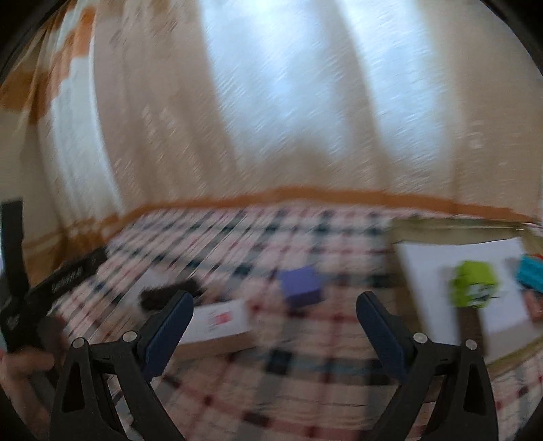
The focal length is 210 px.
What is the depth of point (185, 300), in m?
0.10
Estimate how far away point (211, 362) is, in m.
0.15
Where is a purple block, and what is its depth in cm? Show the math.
Pixel: (300, 284)
Edge pixels: (283, 290), (320, 282)
Apparent size = √((320 − 283)² + (290 − 282)²) = 38 px
Real size ≈ 3.8 cm
Depth = focal length × real size / apparent size = 210 × 3.8 / 38 = 21.0 cm
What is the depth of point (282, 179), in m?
0.41
